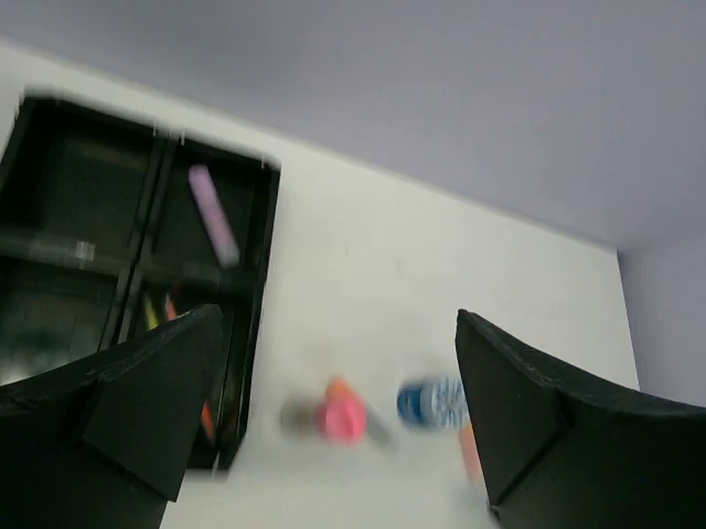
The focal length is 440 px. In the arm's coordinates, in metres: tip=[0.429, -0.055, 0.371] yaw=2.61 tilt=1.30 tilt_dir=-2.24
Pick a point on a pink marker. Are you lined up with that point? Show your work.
Pink marker: at (213, 213)
Where the gripper would land if lowered straight down: (186, 398)
Gap right in the picture ≈ -0.004 m
Gap up in the picture ≈ 0.203 m
Picture right, in the arm's axes = (cos(yaw), sin(yaw)) = (cos(2.61), sin(2.61)) = (-0.862, 0.507)
Picture up, in the arm's axes = (-sin(yaw), cos(yaw)) = (-0.507, -0.862)
Move = gap right * picture right + gap up * picture up = -0.004 * (-0.862, 0.507) + 0.203 * (-0.507, -0.862) = (-0.099, -0.177) m
Goal = tip + move = (0.429, -0.055) + (-0.099, -0.177) = (0.330, -0.232) m
Length of the move = sqrt((-0.099)^2 + (-0.177)^2) = 0.203 m
Lined up (within 0.02 m)? 0.203 >= 0.02, so no
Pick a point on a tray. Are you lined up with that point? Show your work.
Tray: at (265, 254)
Where the gripper would land if lowered straight down: (186, 398)
Gap right in the picture ≈ 0.047 m
Gap up in the picture ≈ 0.140 m
Picture right, in the arm's axes = (cos(yaw), sin(yaw)) = (cos(2.61), sin(2.61)) = (-0.862, 0.507)
Picture up, in the arm's axes = (-sin(yaw), cos(yaw)) = (-0.507, -0.862)
Move = gap right * picture right + gap up * picture up = 0.047 * (-0.862, 0.507) + 0.140 * (-0.507, -0.862) = (-0.111, -0.097) m
Goal = tip + move = (0.429, -0.055) + (-0.111, -0.097) = (0.318, -0.152) m
Length of the move = sqrt((-0.111)^2 + (-0.097)^2) = 0.147 m
Lined up (within 0.02 m)? 0.147 >= 0.02, so no
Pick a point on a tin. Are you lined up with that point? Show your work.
Tin: at (432, 402)
Where the gripper would land if lowered straight down: (186, 398)
Gap right in the picture ≈ 0.257 m
Gap up in the picture ≈ 0.004 m
Picture right, in the arm's axes = (cos(yaw), sin(yaw)) = (cos(2.61), sin(2.61)) = (-0.862, 0.507)
Picture up, in the arm's axes = (-sin(yaw), cos(yaw)) = (-0.507, -0.862)
Move = gap right * picture right + gap up * picture up = 0.257 * (-0.862, 0.507) + 0.004 * (-0.507, -0.862) = (-0.224, 0.127) m
Goal = tip + move = (0.429, -0.055) + (-0.224, 0.127) = (0.205, 0.072) m
Length of the move = sqrt((-0.224)^2 + 0.127^2) = 0.257 m
Lined up (within 0.02 m)? 0.257 >= 0.02, so no
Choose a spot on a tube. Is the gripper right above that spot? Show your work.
Tube: at (342, 417)
Where the gripper would land if lowered straight down: (186, 398)
Gap right in the picture ≈ 0.116 m
Gap up in the picture ≈ -0.019 m
Picture right, in the arm's axes = (cos(yaw), sin(yaw)) = (cos(2.61), sin(2.61)) = (-0.862, 0.507)
Picture up, in the arm's axes = (-sin(yaw), cos(yaw)) = (-0.507, -0.862)
Move = gap right * picture right + gap up * picture up = 0.116 * (-0.862, 0.507) + (-0.019) * (-0.507, -0.862) = (-0.090, 0.075) m
Goal = tip + move = (0.429, -0.055) + (-0.090, 0.075) = (0.339, 0.020) m
Length of the move = sqrt((-0.090)^2 + 0.075^2) = 0.117 m
Lined up (within 0.02 m)? 0.117 >= 0.02, so no
